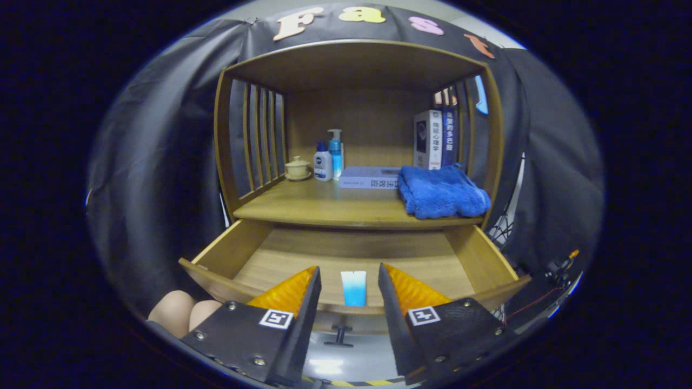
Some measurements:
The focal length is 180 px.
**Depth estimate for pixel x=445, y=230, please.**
It's 43.1 cm away.

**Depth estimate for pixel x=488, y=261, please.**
It's 23.0 cm away.

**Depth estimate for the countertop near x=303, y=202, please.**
It's 38.6 cm away.

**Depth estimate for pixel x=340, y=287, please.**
It's 29.7 cm away.

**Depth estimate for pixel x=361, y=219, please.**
It's 31.4 cm away.

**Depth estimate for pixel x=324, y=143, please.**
It's 51.4 cm away.

